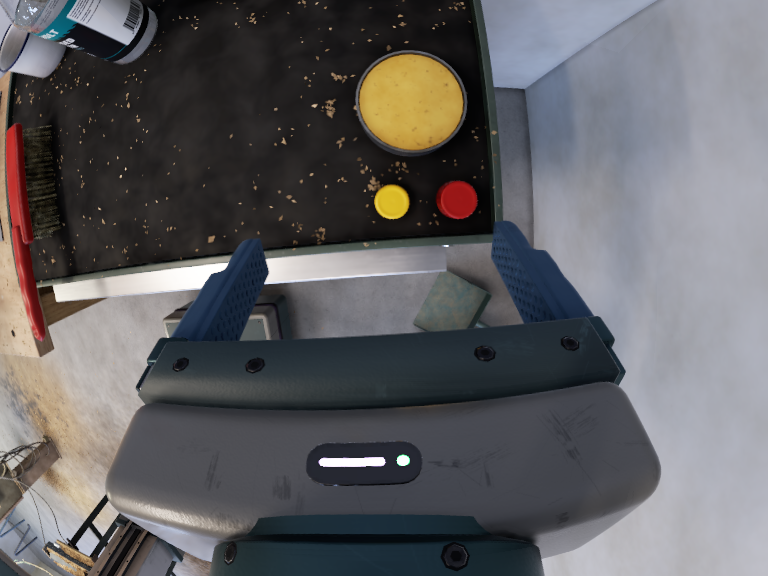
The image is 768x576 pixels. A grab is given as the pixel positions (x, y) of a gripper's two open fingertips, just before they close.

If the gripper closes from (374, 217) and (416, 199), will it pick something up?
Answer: Yes

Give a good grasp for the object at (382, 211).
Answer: [[376, 225], [407, 178]]

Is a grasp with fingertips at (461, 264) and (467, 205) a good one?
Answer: No

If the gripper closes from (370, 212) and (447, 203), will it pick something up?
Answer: No

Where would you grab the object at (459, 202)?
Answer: [[453, 229], [454, 169]]

